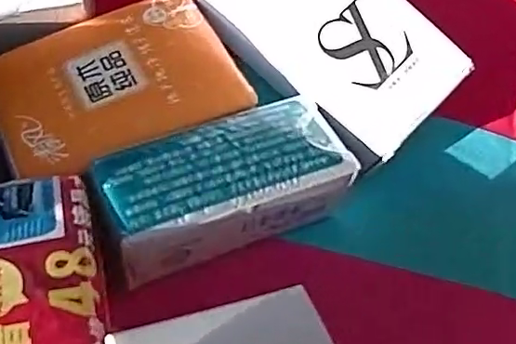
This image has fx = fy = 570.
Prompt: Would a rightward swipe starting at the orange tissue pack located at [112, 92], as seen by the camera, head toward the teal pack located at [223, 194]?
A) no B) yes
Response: B)

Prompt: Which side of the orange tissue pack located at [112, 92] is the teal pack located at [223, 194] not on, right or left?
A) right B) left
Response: B)

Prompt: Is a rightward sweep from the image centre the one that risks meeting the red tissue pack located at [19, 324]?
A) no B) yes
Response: A)

